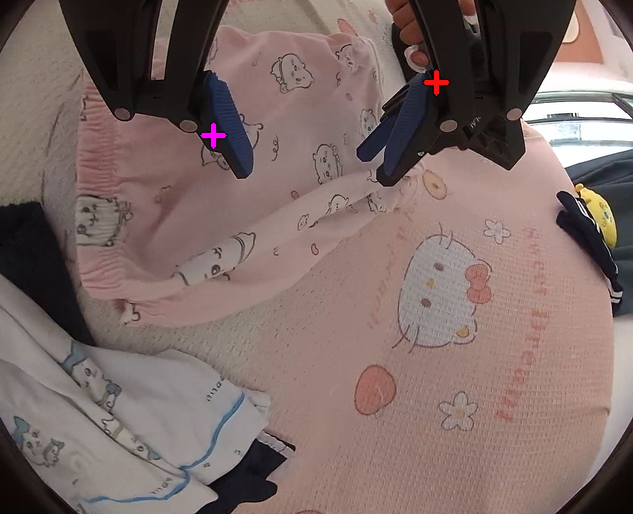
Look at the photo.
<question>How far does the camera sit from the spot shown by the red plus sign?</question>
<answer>About 59 millimetres from the camera.</answer>
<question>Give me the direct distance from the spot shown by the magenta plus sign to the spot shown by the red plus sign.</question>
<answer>The distance is about 83 millimetres.</answer>
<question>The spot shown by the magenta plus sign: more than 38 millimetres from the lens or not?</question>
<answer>Yep</answer>
